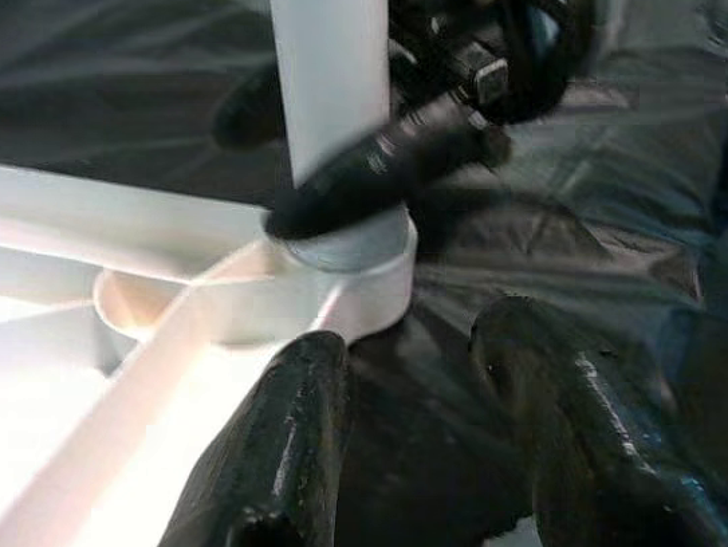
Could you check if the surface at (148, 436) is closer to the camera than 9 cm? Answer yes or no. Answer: No.
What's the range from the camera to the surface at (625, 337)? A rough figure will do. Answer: Approximately 19 cm.
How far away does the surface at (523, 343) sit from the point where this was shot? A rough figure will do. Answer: Estimated at 8 cm.
